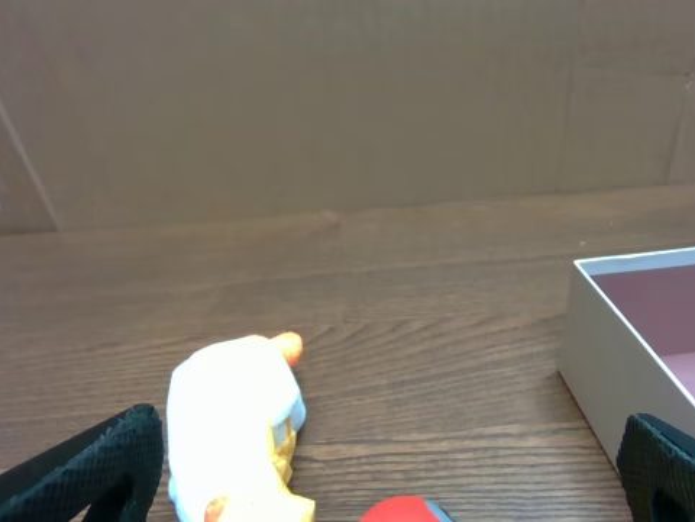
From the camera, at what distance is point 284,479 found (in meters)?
0.25

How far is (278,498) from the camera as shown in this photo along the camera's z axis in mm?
223

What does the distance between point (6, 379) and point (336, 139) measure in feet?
1.29

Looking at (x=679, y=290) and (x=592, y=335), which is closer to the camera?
(x=592, y=335)

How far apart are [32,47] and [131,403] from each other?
420 millimetres

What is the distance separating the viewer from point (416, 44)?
1.693 feet

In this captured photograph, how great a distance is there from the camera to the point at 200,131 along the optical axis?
0.58 meters

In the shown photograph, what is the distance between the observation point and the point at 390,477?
273 millimetres

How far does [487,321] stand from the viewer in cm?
38.8

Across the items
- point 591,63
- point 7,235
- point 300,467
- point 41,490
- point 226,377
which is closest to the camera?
point 41,490

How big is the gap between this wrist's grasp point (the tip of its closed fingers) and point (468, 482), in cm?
20.2

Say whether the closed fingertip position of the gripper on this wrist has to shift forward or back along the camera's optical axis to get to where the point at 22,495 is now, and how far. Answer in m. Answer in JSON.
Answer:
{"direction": "back", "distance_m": 0.030}

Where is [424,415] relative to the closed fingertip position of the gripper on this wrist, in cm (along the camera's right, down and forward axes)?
(4.3, 6.9, 21.6)

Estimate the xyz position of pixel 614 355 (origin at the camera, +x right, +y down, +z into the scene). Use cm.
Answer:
(14.6, 5.2, 24.2)

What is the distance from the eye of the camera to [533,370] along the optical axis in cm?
33.1

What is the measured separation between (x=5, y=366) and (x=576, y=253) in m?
0.53

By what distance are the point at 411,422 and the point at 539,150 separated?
410 millimetres

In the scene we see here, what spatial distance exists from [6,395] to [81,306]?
0.12m

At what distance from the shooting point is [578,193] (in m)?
0.59

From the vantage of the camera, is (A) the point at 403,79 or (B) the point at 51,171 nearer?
(A) the point at 403,79

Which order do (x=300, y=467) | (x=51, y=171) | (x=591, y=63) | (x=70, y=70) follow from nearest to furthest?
(x=300, y=467) → (x=591, y=63) → (x=70, y=70) → (x=51, y=171)

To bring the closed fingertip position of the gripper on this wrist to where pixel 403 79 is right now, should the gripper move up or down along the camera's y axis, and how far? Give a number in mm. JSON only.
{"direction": "up", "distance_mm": 242}

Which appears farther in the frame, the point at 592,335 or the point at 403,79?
the point at 403,79

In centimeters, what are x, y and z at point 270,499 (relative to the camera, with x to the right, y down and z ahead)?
(-3.5, 11.0, 22.1)

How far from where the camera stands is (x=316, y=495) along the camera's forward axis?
0.27m

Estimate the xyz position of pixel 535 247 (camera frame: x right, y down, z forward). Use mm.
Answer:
(200, -15, 485)

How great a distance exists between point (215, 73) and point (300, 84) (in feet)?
0.31
